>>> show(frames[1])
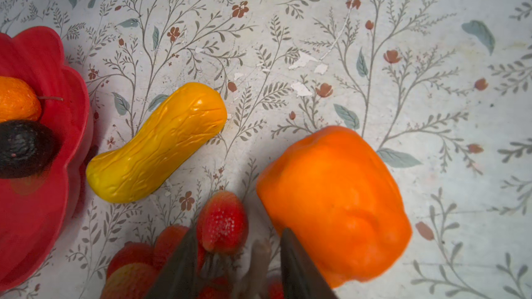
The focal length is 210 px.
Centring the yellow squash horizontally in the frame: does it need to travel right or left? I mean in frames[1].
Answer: right
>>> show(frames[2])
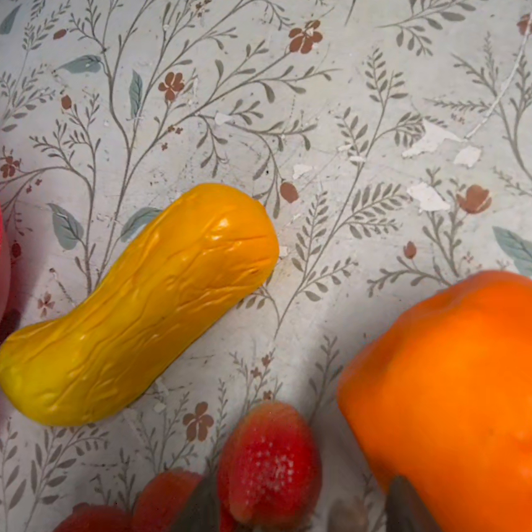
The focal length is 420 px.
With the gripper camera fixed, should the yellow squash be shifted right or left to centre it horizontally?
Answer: right
